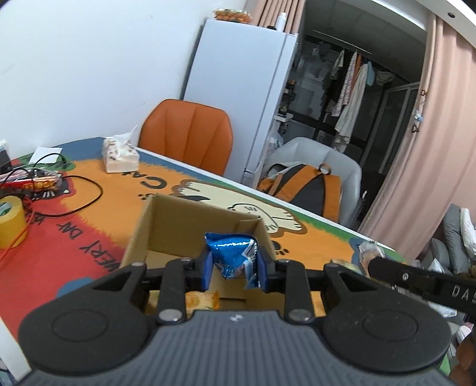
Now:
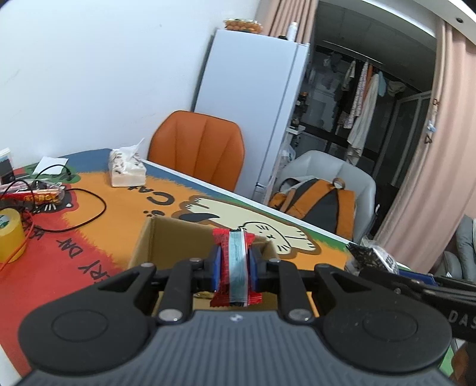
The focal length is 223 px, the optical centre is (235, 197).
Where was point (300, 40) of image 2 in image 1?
[289, 30]
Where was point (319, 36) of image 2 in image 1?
[309, 25]
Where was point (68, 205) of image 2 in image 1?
[66, 191]
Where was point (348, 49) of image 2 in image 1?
[337, 39]
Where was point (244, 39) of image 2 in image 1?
[234, 29]
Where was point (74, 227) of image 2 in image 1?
[73, 211]
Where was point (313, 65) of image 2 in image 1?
[302, 54]
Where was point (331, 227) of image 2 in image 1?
[318, 210]
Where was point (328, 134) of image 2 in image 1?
[316, 121]
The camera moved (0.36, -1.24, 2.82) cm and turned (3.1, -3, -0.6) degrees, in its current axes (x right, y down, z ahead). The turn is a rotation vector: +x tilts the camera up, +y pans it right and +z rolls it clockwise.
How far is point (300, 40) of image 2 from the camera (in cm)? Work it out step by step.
In image 1: (289, 30)
Lens distortion: too large to triangulate
Estimated depth ≈ 125.1 cm
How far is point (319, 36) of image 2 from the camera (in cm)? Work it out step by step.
In image 1: (309, 25)
Lens distortion: too large to triangulate
Estimated depth ≈ 215.9 cm
